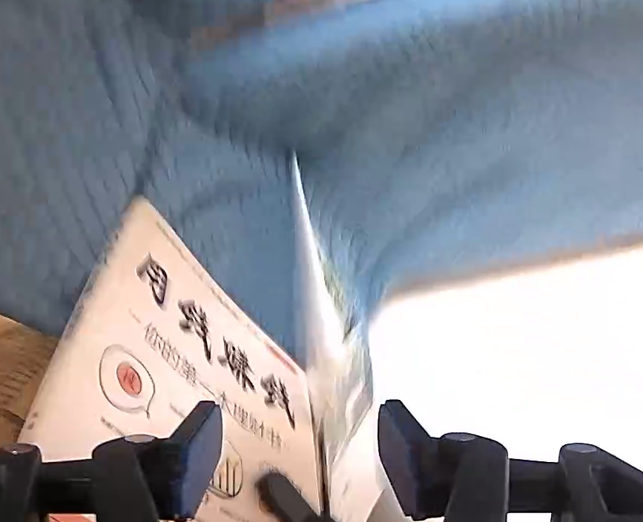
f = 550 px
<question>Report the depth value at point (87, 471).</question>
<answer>About 8.5 centimetres from the camera.</answer>
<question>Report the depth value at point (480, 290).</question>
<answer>About 65.7 centimetres from the camera.</answer>
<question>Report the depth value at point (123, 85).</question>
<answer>About 24.5 centimetres from the camera.</answer>
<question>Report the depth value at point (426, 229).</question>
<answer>About 46.9 centimetres from the camera.</answer>
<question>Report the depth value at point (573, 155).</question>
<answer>About 37.4 centimetres from the camera.</answer>
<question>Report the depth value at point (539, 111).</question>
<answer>About 32.8 centimetres from the camera.</answer>
